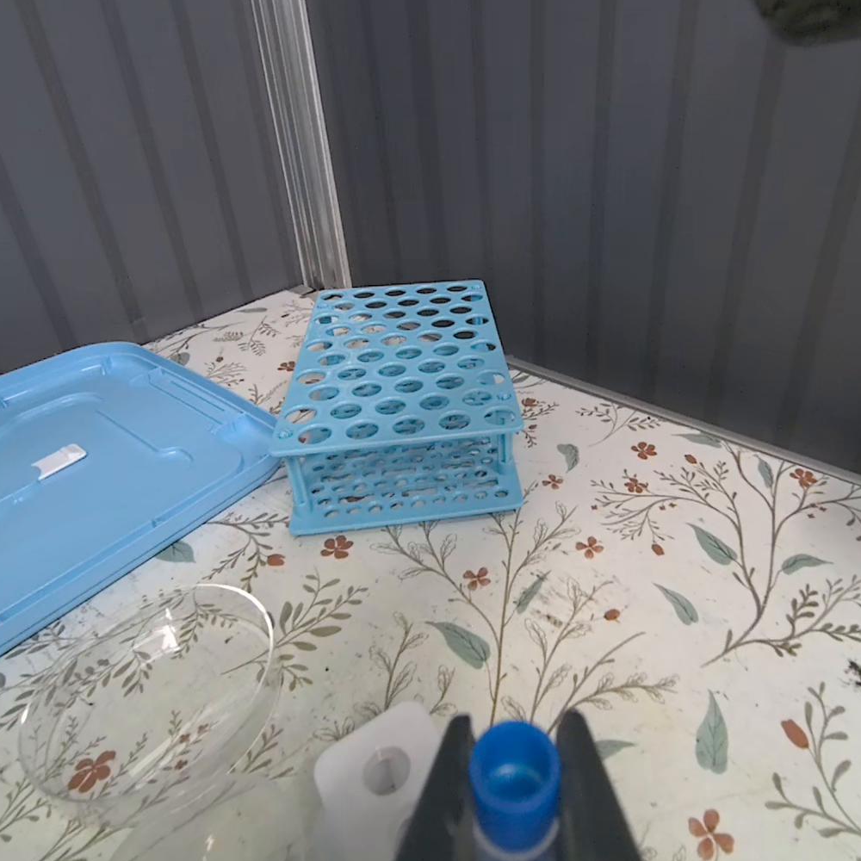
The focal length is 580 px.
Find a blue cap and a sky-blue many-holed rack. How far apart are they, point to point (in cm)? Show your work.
Blue cap: pixel (516, 756), depth ~ 8.4 cm
Sky-blue many-holed rack: pixel (401, 419), depth ~ 30.7 cm
Difference across the image ~ 7.5 cm
Depth difference = 30.7 - 8.4 = 22.3 cm
Straight-line distance = sqrt(difference across the image**2 + depth difference**2) = sqrt(7.5**2 + 22.3**2) = 23.5 cm
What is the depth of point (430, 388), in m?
0.330
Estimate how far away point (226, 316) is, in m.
0.554
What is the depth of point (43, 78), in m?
0.436
